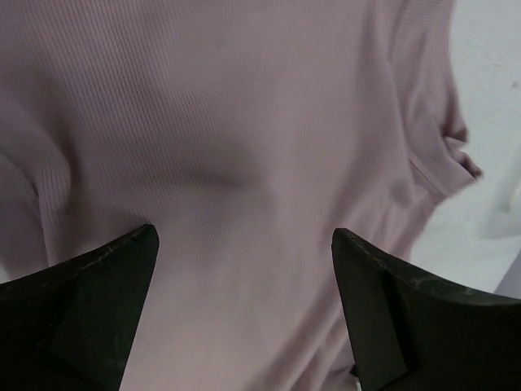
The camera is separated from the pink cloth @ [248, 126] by 6.6 inches.
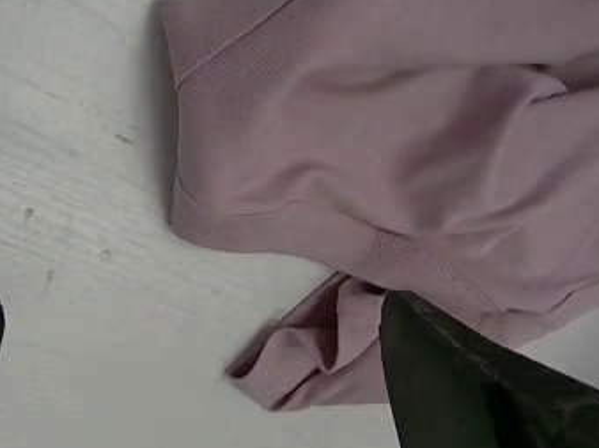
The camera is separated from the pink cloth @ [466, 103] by 11.7 inches.
